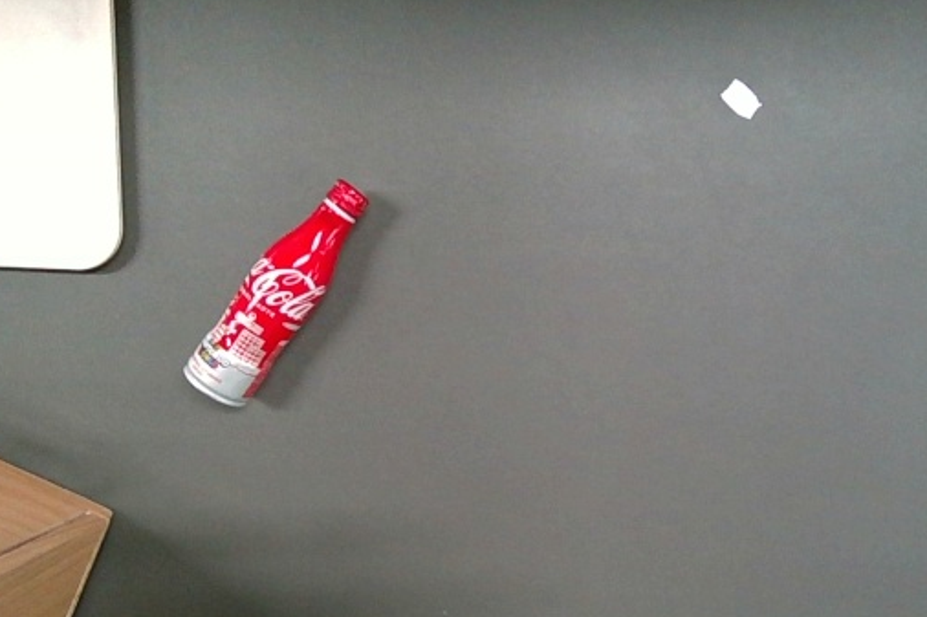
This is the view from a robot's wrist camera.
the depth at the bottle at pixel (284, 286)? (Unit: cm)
51.3cm.

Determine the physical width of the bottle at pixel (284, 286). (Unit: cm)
Approximately 5.0cm.

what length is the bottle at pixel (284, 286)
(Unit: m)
My estimate is 0.189m.

